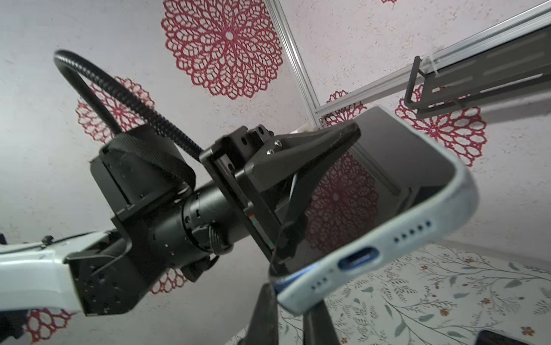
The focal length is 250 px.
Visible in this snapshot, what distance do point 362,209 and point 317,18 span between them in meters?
0.769

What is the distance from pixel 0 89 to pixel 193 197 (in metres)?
0.685

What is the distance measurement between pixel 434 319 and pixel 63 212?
831 mm

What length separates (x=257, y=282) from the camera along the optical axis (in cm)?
80.0

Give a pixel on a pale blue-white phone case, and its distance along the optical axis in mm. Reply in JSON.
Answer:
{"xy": [419, 234], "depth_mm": 67}

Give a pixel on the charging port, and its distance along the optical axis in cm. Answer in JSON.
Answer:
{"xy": [357, 257], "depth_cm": 7.6}

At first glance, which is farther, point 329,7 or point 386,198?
point 329,7

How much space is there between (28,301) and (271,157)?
0.277 meters

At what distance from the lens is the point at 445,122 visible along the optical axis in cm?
52.4

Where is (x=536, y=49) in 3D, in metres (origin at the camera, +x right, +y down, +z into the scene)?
(0.374, -0.164, 0.316)

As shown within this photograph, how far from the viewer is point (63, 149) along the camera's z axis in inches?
24.64

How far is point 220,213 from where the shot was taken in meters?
0.200

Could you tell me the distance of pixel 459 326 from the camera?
42.7 cm

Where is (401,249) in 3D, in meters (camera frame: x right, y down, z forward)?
(0.036, 0.021, 0.070)

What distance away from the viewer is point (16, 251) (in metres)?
0.289

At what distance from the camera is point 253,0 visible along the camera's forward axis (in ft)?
2.687

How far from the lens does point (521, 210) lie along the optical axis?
1.540 feet

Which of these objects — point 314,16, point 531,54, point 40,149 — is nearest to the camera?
point 531,54
